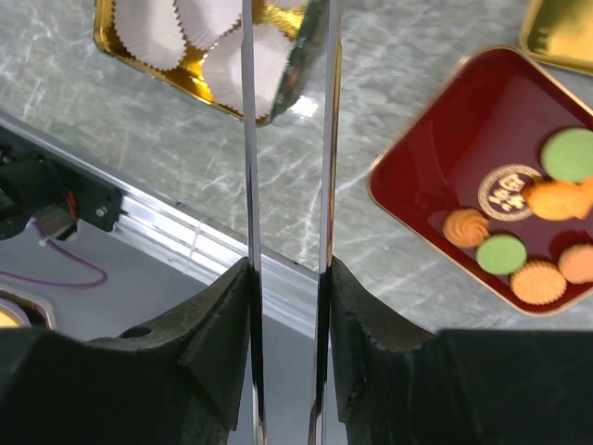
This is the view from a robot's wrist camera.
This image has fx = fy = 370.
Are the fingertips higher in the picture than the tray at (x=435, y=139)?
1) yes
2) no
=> 2) no
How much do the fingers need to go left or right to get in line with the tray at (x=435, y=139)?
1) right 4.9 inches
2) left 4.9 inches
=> 1) right 4.9 inches
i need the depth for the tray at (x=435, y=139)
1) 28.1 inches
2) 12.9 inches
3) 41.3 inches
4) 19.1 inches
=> 2) 12.9 inches
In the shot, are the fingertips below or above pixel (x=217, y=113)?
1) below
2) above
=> 1) below
